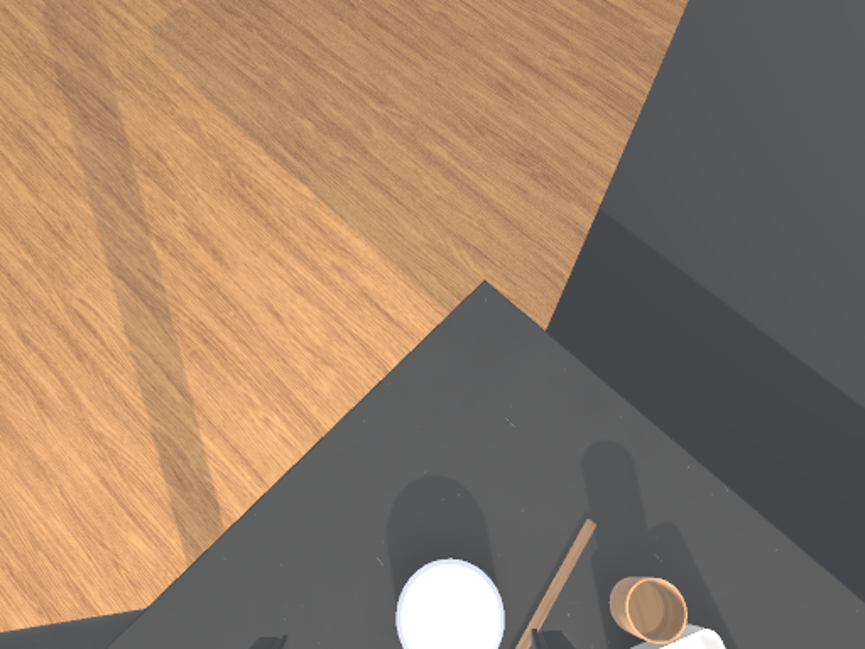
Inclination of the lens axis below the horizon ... 69°
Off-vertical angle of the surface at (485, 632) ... 90°
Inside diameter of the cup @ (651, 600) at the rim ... 42 millimeters
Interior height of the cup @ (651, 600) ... 46 millimeters
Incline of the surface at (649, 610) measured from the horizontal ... 0°
